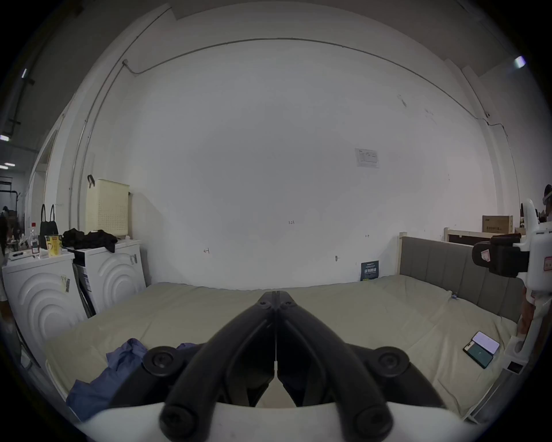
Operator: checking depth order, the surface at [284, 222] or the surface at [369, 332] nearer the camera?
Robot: Should be the surface at [369, 332].
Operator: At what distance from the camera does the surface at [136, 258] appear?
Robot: 37.8 in from the camera.
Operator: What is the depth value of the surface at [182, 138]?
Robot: About 45.0 in.
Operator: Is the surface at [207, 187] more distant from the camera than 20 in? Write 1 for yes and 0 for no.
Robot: 1
